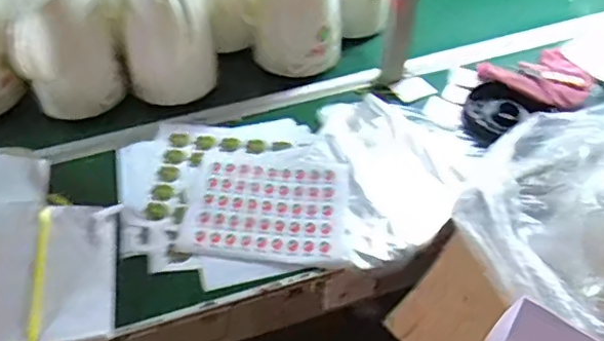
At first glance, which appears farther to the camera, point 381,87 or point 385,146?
point 381,87

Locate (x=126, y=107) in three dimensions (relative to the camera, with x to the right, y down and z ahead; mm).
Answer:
(-329, -118, 1073)

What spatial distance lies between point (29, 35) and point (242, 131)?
381mm

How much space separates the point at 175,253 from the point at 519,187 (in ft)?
1.498

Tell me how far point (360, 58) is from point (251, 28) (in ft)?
0.735

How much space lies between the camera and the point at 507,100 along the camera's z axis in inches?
41.44

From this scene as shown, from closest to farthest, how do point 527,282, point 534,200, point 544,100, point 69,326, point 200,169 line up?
point 527,282 → point 534,200 → point 69,326 → point 200,169 → point 544,100

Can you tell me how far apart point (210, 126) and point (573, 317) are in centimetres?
63.9

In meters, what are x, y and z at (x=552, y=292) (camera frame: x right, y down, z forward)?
(0.222, 0.108, 0.559)

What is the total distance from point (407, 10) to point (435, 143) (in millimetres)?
230

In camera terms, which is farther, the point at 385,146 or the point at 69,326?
the point at 385,146

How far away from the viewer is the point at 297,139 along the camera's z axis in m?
0.999

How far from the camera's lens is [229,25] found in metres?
1.064

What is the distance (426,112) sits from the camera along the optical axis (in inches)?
41.08

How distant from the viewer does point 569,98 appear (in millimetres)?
1050

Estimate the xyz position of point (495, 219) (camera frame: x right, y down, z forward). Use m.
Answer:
(0.199, 0.050, 0.638)

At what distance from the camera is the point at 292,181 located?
927 mm

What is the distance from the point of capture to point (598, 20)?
4.043ft

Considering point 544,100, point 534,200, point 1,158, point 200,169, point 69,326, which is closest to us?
point 534,200

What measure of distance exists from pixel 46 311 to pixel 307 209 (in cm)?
39.0

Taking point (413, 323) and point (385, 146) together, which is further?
point (385, 146)

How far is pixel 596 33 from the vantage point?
1.204 metres

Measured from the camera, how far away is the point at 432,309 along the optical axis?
0.749m
